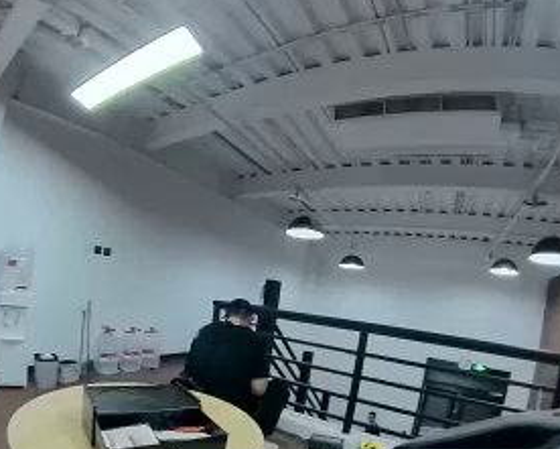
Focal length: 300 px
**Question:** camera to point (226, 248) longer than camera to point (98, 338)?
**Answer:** yes

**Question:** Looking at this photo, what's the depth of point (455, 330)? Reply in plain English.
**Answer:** The depth of point (455, 330) is 5.15 m.

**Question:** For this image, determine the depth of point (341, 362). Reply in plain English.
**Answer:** Point (341, 362) sits 4.94 m from the camera.

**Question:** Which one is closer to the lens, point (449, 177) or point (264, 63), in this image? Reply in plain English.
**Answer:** From the camera's viewpoint, the closer of point (449, 177) and point (264, 63) is point (264, 63).

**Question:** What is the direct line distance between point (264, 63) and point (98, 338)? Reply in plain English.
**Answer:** The segment joining point (264, 63) and point (98, 338) has a length of 3.11 m.

